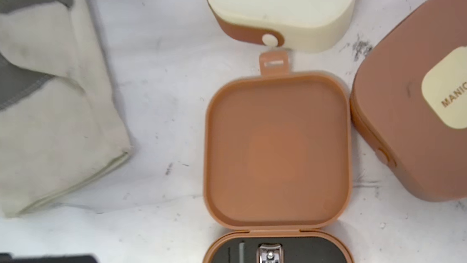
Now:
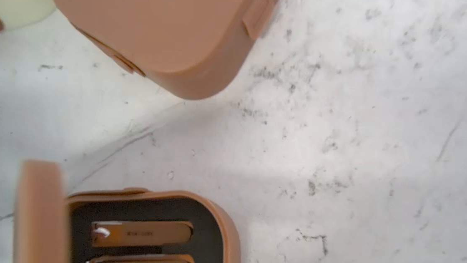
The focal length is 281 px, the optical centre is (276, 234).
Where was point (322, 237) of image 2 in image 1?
out of view
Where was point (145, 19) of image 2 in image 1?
[434, 122]
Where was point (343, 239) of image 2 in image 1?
out of view
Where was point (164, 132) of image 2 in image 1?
[388, 191]
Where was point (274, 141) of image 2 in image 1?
out of view
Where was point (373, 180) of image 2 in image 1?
out of view
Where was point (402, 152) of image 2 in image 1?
out of view
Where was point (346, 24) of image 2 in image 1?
out of view
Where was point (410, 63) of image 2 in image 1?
out of view
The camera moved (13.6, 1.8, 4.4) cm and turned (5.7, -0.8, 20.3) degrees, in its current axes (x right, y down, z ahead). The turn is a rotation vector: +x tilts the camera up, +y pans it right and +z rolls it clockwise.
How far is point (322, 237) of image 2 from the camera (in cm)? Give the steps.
Same point in image 1: out of view, so can't triangulate
Depth ≈ 14.3 cm
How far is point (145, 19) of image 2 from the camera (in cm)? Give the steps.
Same point in image 1: (434, 122)
Lens distortion: small, but non-square pixels can throw off triangulation
Depth ≈ 13.3 cm
